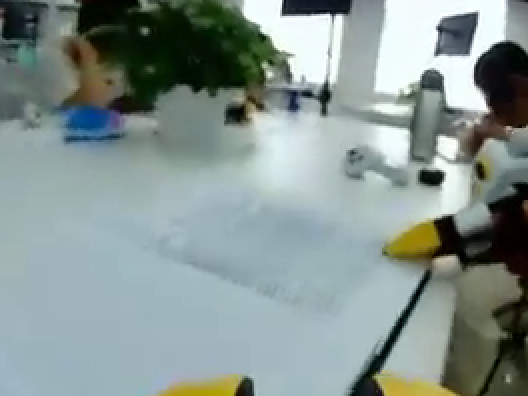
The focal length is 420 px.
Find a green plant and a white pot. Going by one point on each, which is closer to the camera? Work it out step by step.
Green plant: pixel (199, 43), depth ~ 71.0 cm
White pot: pixel (191, 115), depth ~ 79.8 cm
Compare the depths: 71.0 < 79.8
Closer to the camera: green plant
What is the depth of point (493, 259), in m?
0.378
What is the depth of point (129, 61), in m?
0.715
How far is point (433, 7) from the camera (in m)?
4.873
